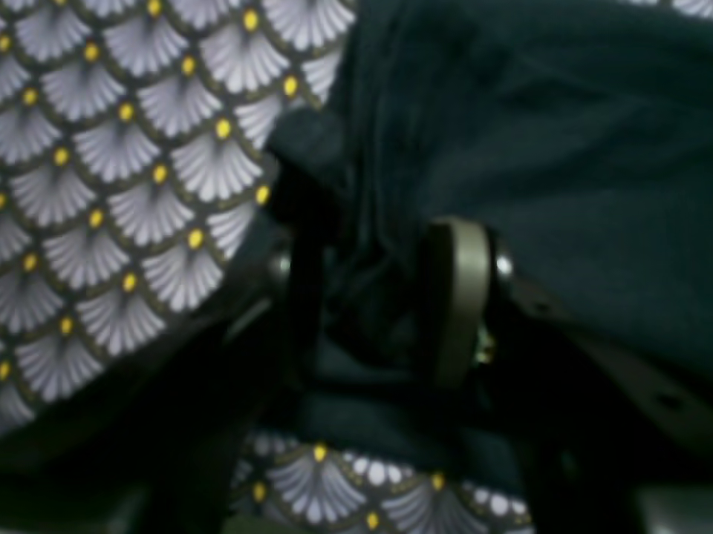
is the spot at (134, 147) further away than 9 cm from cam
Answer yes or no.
yes
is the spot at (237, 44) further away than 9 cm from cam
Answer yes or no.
yes
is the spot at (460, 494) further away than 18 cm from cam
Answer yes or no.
no
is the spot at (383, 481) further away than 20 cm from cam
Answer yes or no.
no
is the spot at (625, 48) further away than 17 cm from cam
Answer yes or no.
no
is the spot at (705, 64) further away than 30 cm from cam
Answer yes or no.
no
